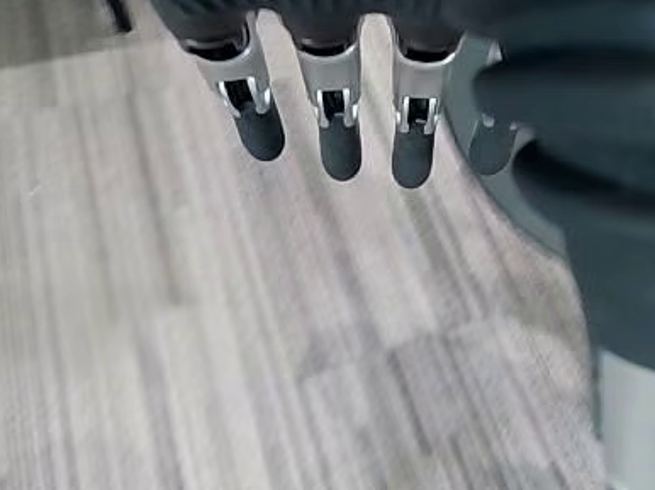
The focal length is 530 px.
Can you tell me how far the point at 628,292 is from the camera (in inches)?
2.31

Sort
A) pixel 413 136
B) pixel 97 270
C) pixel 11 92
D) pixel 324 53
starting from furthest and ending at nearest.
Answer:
1. pixel 11 92
2. pixel 97 270
3. pixel 413 136
4. pixel 324 53

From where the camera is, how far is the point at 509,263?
2.199 ft

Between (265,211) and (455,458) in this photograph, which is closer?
(455,458)

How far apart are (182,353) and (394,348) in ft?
0.810

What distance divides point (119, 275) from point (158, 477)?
0.243 m

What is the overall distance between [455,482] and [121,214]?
1.719 feet

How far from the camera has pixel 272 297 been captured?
0.662 meters

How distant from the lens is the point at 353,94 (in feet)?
0.552

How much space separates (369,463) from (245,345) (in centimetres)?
19.8

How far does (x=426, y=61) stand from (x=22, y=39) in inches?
34.59

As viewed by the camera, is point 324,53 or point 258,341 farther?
point 258,341

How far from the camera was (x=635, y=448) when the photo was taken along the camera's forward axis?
0.225 feet

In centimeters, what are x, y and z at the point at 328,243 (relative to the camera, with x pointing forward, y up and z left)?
(68.9, 0.2, -0.2)

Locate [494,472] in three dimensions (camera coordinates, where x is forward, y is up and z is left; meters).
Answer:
(0.564, -0.255, -0.186)

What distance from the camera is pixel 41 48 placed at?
838mm

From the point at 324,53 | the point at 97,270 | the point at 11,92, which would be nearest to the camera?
the point at 324,53

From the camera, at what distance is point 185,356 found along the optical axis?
2.091 ft

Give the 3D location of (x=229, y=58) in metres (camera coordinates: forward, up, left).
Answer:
(0.136, 0.045, 0.023)

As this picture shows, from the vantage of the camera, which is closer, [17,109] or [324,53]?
[324,53]

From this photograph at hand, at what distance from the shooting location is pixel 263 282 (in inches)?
26.44

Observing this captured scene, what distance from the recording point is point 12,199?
29.11 inches

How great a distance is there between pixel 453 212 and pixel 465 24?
2.149 feet
